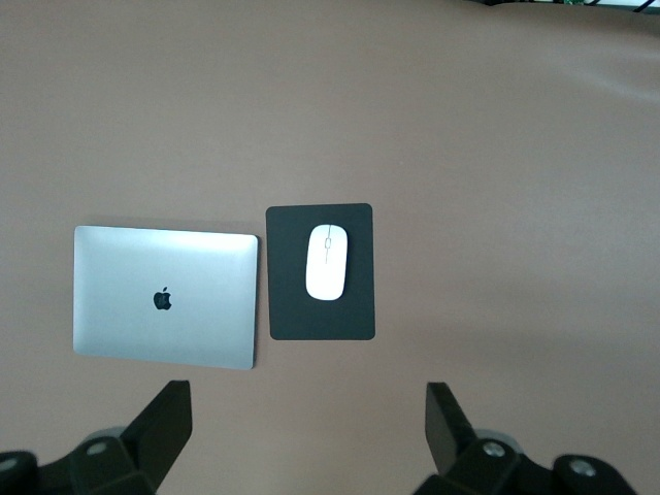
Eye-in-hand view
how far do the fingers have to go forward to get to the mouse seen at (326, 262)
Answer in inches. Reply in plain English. I'd say 17.2 inches.
